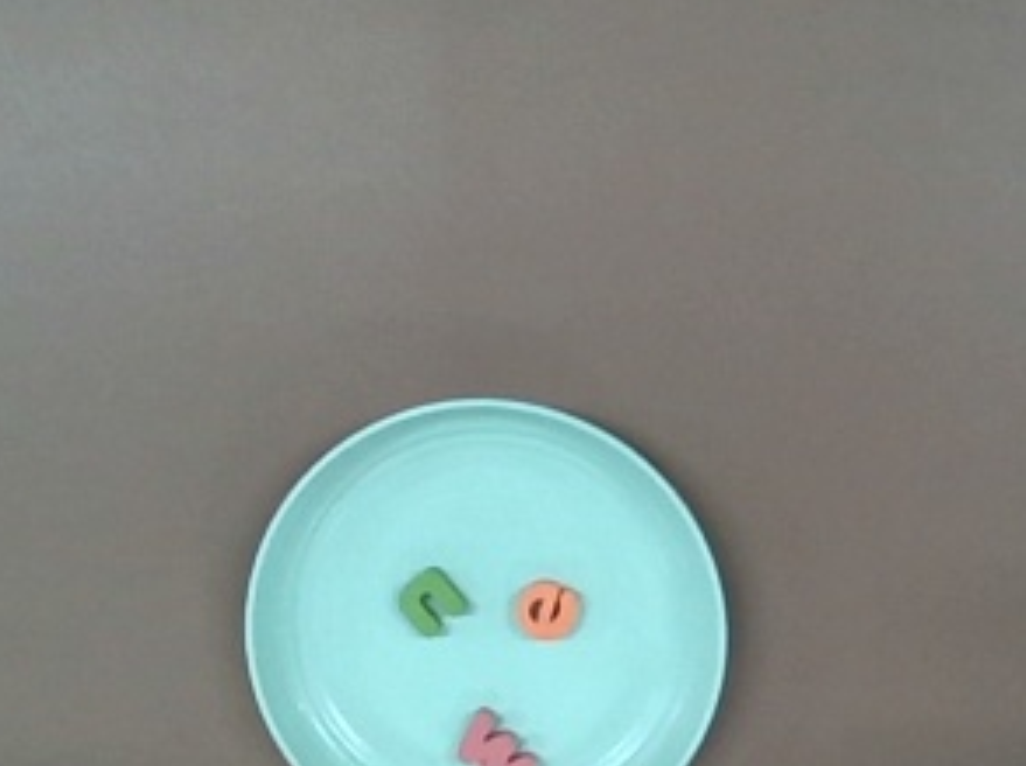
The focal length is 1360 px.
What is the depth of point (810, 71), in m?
0.544
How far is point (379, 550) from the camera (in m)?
0.575
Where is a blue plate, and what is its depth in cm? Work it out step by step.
Location: (502, 498)
Opposite edges: (246, 633), (726, 633)
Apparent span = 726 - 246 = 480 px
Physical span ≈ 20.0 cm
Depth = focal length × physical span / apparent span = 1360 × 20.0 / 480 = 56.7 cm
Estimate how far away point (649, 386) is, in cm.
56.7
